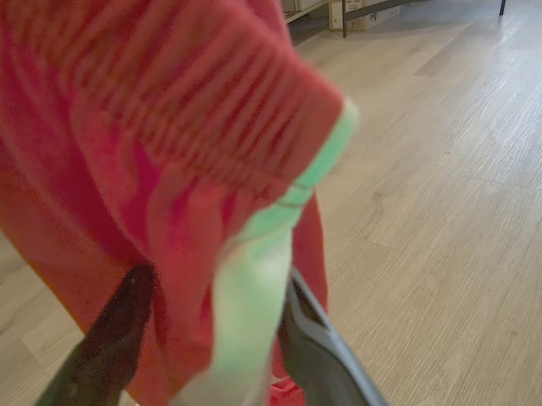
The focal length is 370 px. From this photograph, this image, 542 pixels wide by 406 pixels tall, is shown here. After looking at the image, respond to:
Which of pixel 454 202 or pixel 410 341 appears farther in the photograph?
pixel 454 202

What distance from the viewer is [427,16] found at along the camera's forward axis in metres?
2.179

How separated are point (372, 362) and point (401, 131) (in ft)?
2.529

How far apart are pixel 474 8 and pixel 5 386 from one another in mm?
2561

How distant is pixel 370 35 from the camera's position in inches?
81.68

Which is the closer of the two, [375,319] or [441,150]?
[375,319]

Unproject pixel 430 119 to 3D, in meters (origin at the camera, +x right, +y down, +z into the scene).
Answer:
(0.469, -0.250, 1.220)

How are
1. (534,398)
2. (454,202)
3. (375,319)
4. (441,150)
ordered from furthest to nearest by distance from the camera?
(441,150) → (454,202) → (375,319) → (534,398)

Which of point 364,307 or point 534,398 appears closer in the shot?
point 534,398

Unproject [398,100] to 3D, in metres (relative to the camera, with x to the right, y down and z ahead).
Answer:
(0.421, -0.345, 1.359)

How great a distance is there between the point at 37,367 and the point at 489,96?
1440 millimetres

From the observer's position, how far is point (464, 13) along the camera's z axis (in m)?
2.107

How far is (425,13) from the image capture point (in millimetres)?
2237

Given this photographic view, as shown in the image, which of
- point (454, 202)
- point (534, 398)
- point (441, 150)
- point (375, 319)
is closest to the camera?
point (534, 398)

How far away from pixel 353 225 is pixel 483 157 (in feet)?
1.302

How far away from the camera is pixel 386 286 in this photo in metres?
0.711

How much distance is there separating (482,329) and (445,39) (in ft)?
5.109

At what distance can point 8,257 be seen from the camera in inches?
36.62

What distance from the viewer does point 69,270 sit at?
0.102 m

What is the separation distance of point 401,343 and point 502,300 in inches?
7.31

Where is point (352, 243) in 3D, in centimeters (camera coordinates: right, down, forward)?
(16.5, 8.7, 81.3)

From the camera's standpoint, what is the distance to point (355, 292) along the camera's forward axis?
27.96 inches

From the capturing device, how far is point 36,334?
71.1 cm
